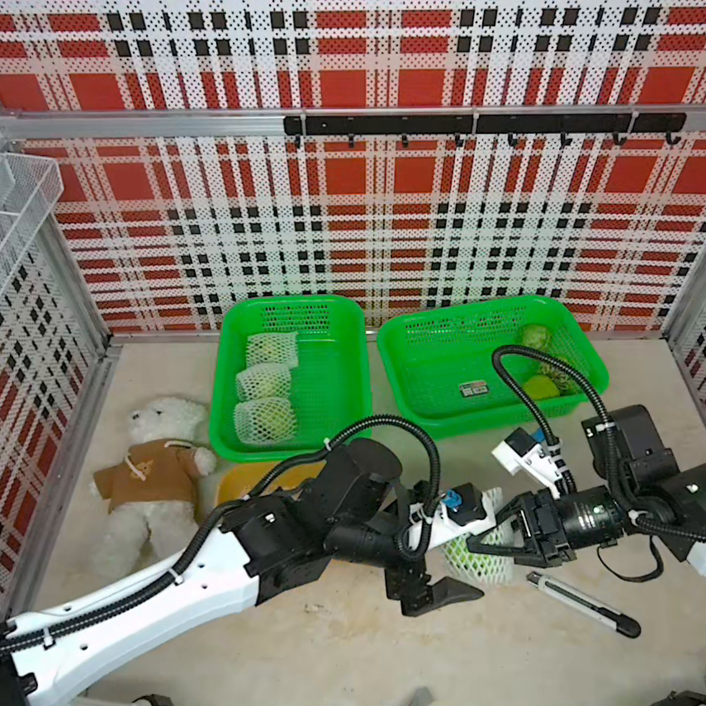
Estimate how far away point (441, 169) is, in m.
1.007
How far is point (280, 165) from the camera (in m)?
0.991
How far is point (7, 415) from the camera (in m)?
0.963
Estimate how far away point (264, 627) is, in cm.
86.7
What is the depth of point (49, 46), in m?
0.843
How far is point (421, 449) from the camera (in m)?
0.561
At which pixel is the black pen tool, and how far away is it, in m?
(621, 622), 0.859 m
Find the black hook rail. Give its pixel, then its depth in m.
(404, 125), 0.895 m
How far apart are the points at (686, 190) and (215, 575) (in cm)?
98.8
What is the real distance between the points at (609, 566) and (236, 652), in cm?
51.9
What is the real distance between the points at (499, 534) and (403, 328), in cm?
57.3
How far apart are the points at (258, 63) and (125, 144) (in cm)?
25.6
